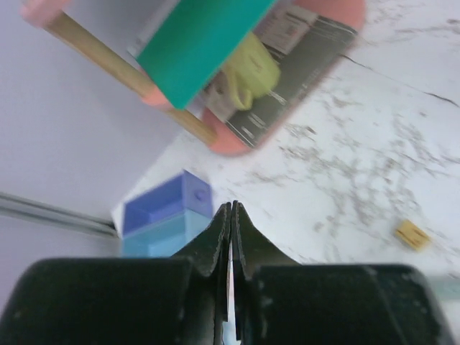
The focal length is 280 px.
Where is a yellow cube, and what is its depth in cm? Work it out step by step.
Location: (407, 231)
Endpoints: (406, 242), (418, 228)
Apparent size = √((418 − 406)² + (242 − 228)²) = 18 px
Physical size ≈ 2.2 cm
Depth = focal length × physical size / apparent size = 280 × 2.2 / 18 = 34.2 cm
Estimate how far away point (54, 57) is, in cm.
44.7
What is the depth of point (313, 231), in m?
0.41
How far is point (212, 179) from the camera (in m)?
0.56
